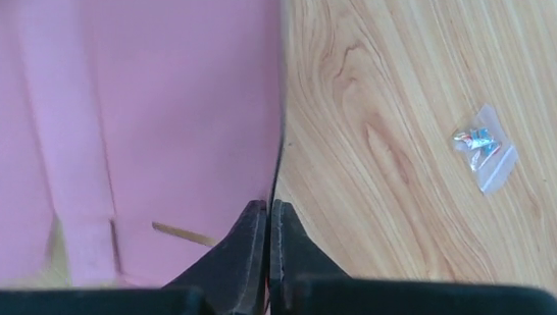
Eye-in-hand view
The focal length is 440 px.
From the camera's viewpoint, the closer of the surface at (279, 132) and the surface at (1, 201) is the surface at (1, 201).
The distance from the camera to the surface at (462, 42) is 27.1cm.
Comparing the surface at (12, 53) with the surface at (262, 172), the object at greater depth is the surface at (262, 172).
